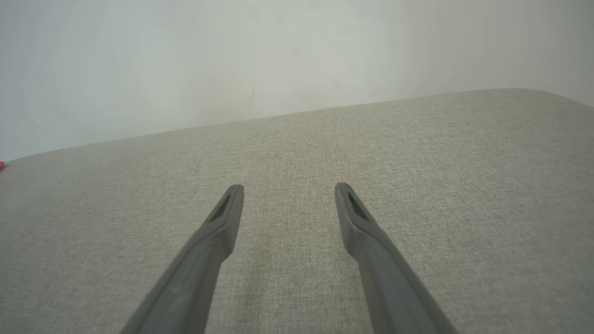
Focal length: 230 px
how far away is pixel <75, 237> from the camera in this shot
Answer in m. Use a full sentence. The camera is separated from pixel <75, 237> by 0.174 m.
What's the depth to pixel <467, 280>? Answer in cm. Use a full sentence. The z-distance from the camera to pixel <467, 280> is 11.4 cm.
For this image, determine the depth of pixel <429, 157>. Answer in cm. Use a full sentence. The camera is separated from pixel <429, 157> by 19.4 cm.
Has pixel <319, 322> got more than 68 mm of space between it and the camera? Yes.
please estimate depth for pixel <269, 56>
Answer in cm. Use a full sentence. In this image, the depth of pixel <269, 56> is roughly 45.5 cm.
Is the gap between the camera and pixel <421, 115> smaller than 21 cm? No.
